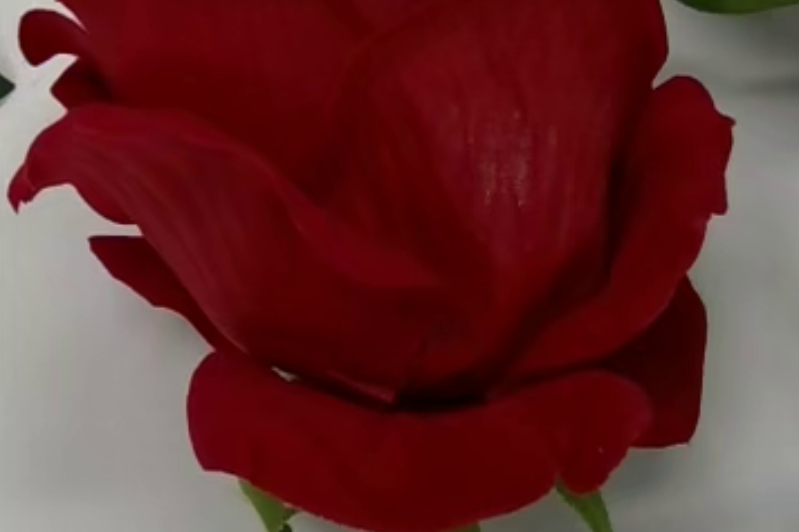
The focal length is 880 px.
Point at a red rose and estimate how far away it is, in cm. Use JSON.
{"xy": [389, 252], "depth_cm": 8.7}
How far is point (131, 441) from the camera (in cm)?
14.6
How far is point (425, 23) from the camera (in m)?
0.082
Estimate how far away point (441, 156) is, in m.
0.086
